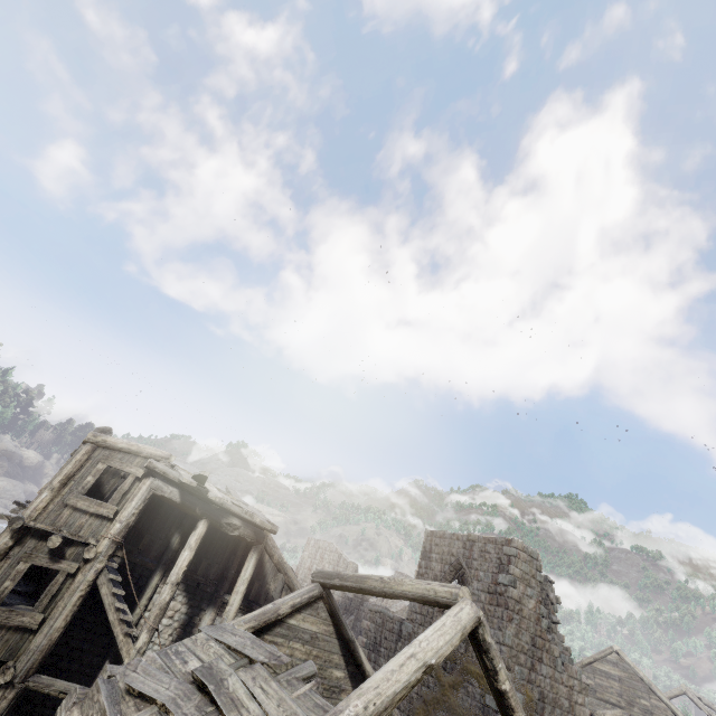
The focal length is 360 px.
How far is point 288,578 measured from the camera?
15484mm

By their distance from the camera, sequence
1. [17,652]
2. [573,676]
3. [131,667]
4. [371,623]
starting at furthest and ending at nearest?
1. [371,623]
2. [573,676]
3. [17,652]
4. [131,667]

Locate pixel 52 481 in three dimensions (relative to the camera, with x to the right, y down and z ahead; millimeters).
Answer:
(-8807, 3558, 10305)

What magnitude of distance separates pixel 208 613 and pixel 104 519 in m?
5.71

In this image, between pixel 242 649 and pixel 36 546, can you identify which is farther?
pixel 36 546

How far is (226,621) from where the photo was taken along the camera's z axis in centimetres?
1183

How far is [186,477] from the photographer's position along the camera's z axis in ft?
38.3

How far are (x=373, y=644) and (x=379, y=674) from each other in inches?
792

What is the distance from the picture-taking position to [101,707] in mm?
5477

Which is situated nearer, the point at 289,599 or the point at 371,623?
the point at 289,599

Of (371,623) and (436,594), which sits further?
(371,623)

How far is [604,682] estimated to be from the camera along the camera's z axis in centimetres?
2236

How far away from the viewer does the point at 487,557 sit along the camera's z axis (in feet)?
56.0

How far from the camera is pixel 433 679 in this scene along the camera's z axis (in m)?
15.8

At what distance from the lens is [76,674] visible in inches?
429

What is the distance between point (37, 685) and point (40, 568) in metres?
9.54

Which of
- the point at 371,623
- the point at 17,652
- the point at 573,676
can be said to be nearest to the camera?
the point at 17,652

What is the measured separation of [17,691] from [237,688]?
7800 mm

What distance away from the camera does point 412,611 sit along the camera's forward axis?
18641mm

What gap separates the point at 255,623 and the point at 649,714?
26244 millimetres

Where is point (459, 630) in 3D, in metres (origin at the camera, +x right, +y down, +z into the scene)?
(1.74, 4.69, 6.17)

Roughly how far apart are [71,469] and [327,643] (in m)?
8.87

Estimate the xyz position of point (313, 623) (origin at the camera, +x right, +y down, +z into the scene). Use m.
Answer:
(-1.17, 7.06, 9.52)
